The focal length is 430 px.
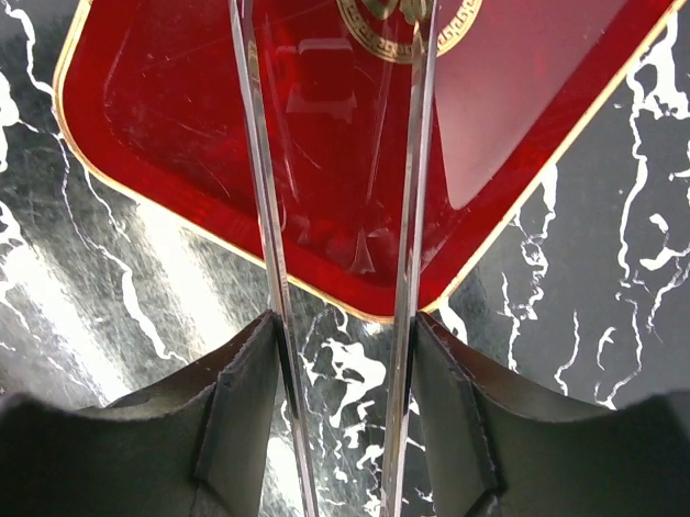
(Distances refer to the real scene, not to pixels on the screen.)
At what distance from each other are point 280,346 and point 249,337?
0.028m

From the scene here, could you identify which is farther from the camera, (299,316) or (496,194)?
(299,316)

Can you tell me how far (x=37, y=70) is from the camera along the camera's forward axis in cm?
16.1

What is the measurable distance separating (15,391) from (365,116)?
0.220 metres

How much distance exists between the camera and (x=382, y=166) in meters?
0.182

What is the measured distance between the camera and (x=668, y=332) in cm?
23.0

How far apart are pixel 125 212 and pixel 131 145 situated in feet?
0.098

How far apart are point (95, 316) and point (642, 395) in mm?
302

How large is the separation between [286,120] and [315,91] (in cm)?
1.6

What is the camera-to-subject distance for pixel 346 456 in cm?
25.0

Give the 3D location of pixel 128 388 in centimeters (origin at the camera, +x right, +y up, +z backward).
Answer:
(-11.2, -6.7, -22.1)

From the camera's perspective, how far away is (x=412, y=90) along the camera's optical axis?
170mm

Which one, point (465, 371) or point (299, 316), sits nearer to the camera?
point (465, 371)

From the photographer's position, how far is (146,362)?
215 millimetres

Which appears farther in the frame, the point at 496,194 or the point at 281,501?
the point at 281,501

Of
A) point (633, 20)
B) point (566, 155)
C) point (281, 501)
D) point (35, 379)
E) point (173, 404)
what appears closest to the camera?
point (173, 404)

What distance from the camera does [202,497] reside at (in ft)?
0.232

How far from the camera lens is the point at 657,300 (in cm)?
22.1

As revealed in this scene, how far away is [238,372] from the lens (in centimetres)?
9.3

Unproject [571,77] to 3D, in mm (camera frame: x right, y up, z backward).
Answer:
(91, 72, -170)

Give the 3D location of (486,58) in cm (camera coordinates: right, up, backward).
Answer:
(5.5, 7.8, -16.8)

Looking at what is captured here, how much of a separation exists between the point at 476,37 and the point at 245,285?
143 millimetres

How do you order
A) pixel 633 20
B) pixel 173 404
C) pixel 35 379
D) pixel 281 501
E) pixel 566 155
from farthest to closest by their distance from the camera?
pixel 281 501, pixel 35 379, pixel 566 155, pixel 633 20, pixel 173 404
